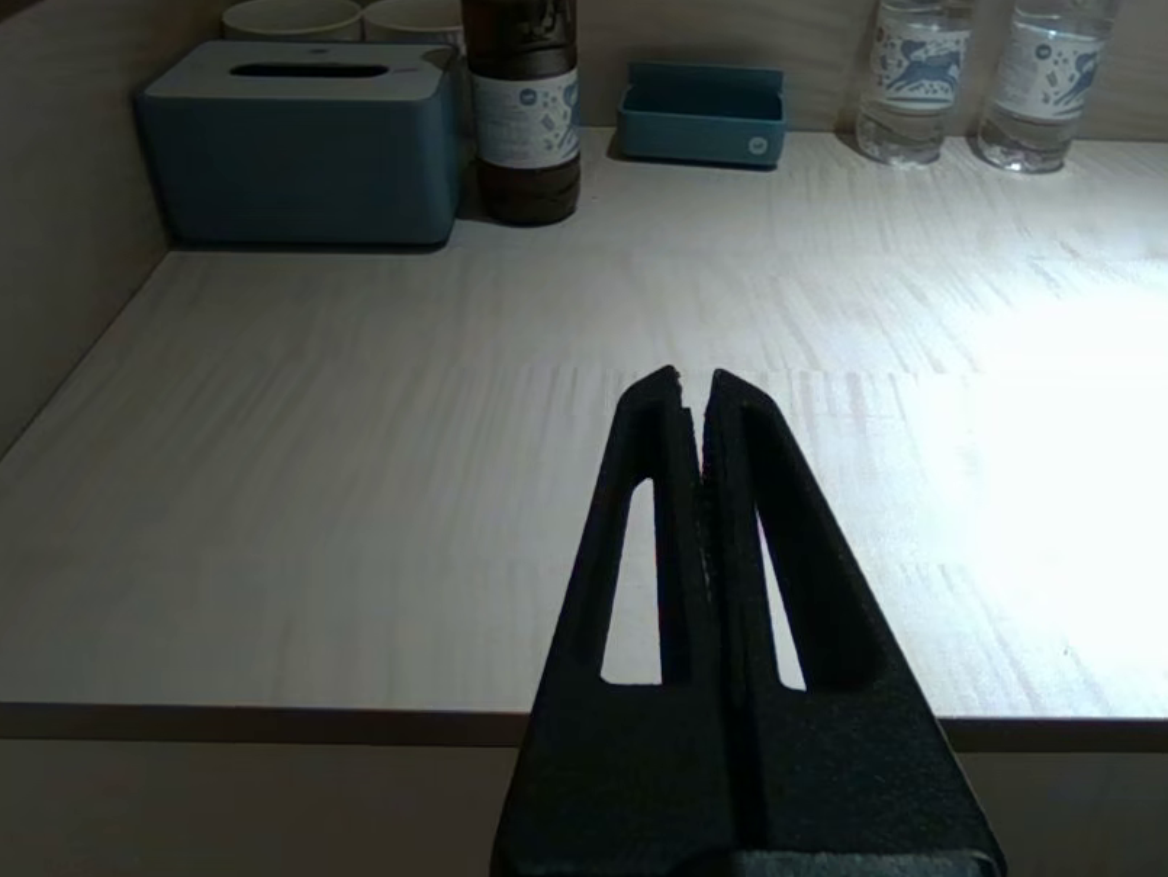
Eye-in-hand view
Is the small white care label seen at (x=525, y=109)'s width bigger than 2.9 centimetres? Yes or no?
Yes
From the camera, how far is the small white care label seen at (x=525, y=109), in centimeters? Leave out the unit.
54.0
